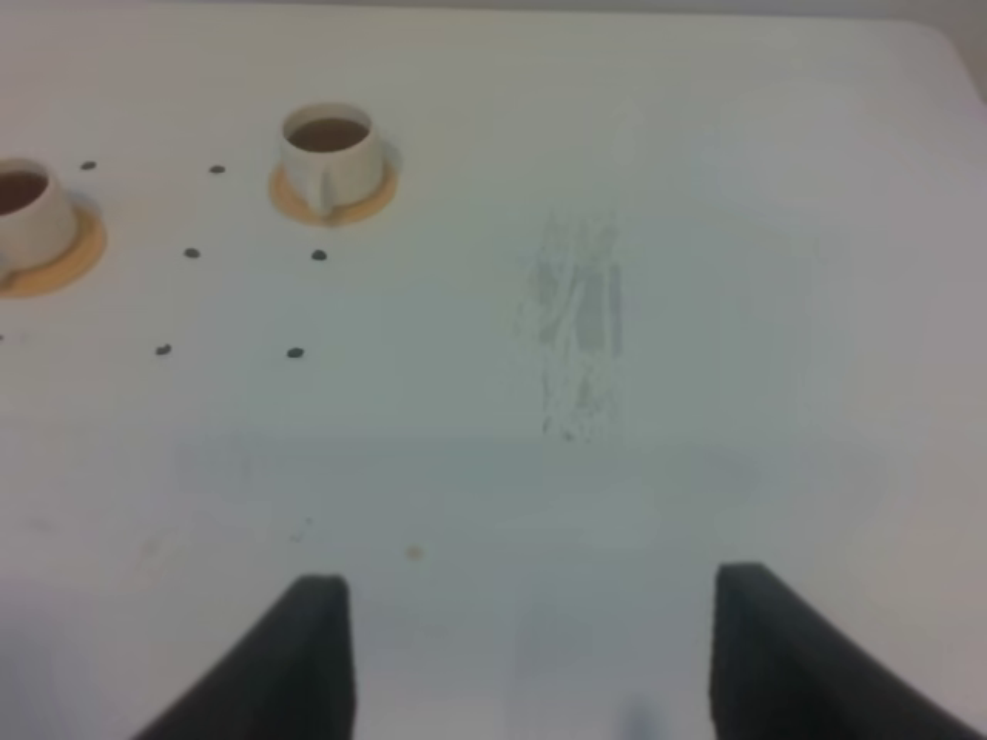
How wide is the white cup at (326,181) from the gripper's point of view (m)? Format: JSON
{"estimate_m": 0.055}
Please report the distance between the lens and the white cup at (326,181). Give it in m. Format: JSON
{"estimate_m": 0.514}
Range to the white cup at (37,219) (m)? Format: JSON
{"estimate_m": 0.482}
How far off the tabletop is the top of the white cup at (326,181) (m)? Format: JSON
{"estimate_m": 0.040}
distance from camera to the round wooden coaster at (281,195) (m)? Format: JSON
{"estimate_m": 0.543}
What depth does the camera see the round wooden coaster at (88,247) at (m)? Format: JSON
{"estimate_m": 0.516}
